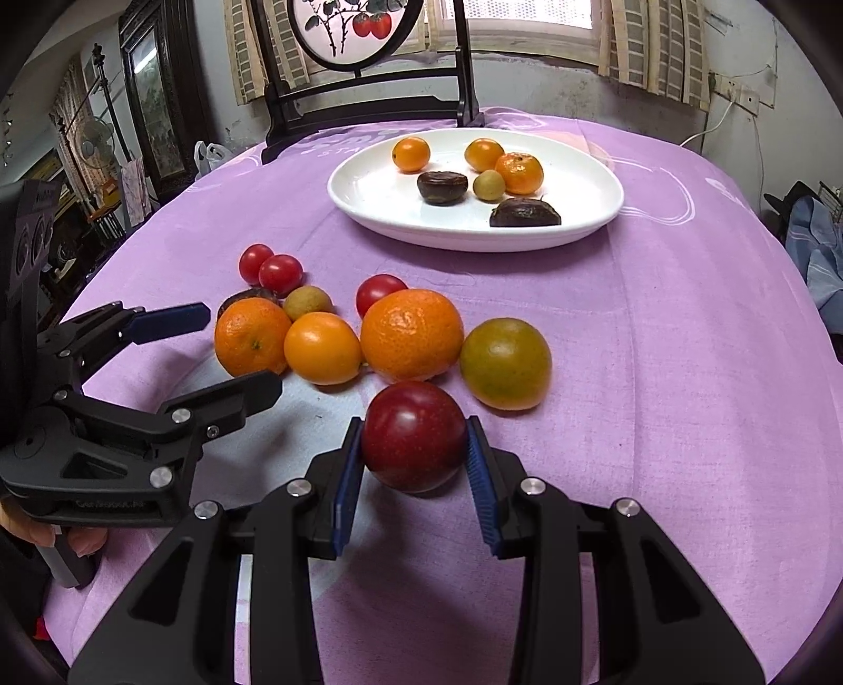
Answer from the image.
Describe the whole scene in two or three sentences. A black gripper with blue pads holds a dark red round fruit over a table covered with a purple cloth, with a second gripper at the left. Orange, red and greenish fruits are gathered just beyond it, and a white plate farther back holds more small fruits and some dark brown pieces. Behind the table are a dark chair, a curtained window and a worn wall.
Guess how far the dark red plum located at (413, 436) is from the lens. 3.8 inches.
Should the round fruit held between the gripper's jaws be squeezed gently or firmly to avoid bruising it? Gently
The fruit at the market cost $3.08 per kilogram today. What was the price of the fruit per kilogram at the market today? $3.08 per kilogram
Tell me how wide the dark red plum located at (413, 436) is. 1.4 inches.
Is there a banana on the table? No, there is no banana on the table.
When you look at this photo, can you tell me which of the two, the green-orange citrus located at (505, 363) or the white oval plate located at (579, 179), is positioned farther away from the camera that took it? The white oval plate.
